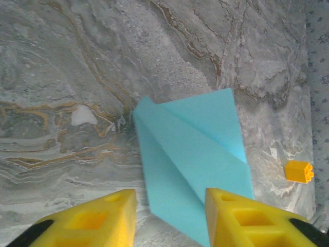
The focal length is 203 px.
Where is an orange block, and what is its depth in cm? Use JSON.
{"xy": [298, 171], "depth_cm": 40.0}
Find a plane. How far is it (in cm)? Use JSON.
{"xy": [195, 154], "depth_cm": 17.3}
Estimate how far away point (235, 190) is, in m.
0.17
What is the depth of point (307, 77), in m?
0.52
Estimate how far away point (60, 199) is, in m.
0.16
